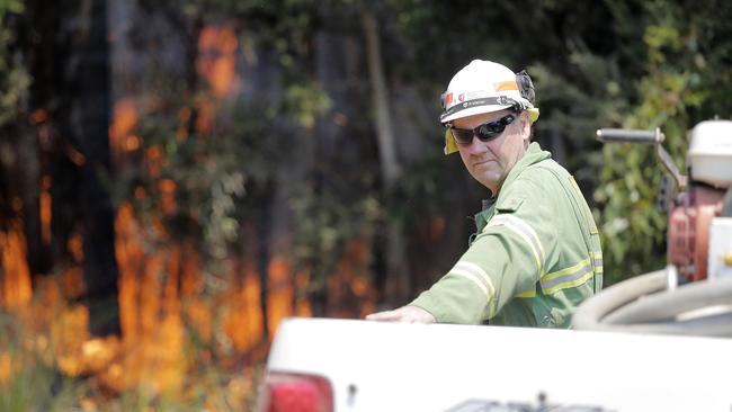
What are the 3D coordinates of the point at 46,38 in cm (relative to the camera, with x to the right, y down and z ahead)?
(-277, -145, 2500)

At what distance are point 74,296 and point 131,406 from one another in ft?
21.2

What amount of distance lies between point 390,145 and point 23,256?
3953mm

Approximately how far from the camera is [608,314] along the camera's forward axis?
6555 mm

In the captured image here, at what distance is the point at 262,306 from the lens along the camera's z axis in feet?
82.7

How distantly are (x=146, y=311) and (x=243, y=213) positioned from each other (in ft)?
5.65

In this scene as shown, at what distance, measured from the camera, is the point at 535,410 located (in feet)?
18.8

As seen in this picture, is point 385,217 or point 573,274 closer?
point 573,274

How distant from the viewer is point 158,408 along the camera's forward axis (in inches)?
750

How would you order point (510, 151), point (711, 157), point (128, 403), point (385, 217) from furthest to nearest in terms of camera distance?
point (385, 217) → point (128, 403) → point (510, 151) → point (711, 157)

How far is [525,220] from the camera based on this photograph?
7.54 metres

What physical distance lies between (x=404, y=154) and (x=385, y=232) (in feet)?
2.40

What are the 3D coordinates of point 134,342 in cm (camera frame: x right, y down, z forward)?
(-203, 120, 2525)

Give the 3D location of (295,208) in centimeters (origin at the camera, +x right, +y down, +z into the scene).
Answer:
(-56, 2, 2295)

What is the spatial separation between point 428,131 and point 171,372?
301 centimetres

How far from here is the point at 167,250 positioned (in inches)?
945

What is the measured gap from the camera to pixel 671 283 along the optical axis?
6.45 m

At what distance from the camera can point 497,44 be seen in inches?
730

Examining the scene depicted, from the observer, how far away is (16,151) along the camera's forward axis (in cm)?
2458

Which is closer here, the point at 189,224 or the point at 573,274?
the point at 573,274

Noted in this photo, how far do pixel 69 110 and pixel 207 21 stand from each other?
7.34ft

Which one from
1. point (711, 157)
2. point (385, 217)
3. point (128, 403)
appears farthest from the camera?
point (385, 217)

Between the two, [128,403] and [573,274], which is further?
[128,403]
